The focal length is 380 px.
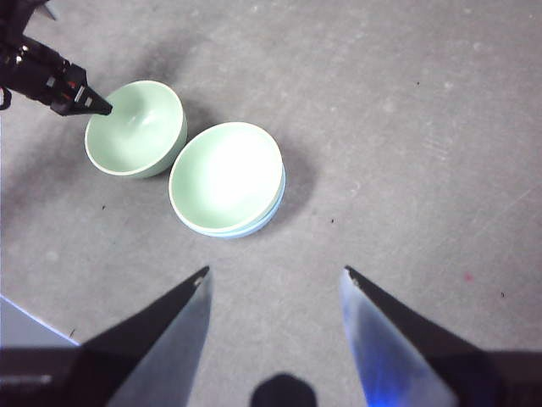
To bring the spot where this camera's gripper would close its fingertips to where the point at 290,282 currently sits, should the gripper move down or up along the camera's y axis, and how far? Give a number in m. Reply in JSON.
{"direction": "down", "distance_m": 0.067}

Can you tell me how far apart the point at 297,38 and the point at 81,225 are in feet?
1.36

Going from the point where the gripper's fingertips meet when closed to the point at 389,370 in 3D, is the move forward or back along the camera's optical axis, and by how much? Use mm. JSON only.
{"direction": "back", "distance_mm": 42}

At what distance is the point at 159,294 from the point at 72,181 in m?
0.21

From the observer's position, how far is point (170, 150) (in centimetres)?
48.0

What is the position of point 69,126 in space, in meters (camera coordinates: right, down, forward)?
(-0.310, -0.112, 0.572)

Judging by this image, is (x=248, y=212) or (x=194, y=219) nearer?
(x=194, y=219)

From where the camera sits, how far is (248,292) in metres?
0.44

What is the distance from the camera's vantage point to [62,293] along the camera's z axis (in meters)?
0.46

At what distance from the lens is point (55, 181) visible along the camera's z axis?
534 mm

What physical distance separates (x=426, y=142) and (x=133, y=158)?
1.274 feet

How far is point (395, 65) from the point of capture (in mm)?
552

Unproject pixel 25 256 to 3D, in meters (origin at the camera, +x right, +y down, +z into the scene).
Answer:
(-0.322, 0.069, 0.490)

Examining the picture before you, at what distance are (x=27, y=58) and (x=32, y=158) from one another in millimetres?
214

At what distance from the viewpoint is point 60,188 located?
0.53m

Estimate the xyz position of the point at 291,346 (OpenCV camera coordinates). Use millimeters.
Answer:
(15, 155, 410)

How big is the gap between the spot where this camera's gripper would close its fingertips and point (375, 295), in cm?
3.8

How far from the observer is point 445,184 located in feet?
1.53

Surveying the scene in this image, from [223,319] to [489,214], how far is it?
32.8 cm

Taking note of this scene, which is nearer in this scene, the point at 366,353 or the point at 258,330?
the point at 366,353

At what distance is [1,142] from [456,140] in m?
0.65

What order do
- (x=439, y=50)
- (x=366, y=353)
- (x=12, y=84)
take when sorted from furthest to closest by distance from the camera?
(x=439, y=50) > (x=12, y=84) > (x=366, y=353)

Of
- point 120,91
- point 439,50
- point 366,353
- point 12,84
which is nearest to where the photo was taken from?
point 366,353

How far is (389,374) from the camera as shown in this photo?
0.302 feet

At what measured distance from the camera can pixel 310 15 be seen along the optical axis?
61.4 centimetres

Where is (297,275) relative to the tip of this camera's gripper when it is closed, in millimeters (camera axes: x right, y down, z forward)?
(23, 59, 308)

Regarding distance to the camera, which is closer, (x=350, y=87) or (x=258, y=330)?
(x=258, y=330)
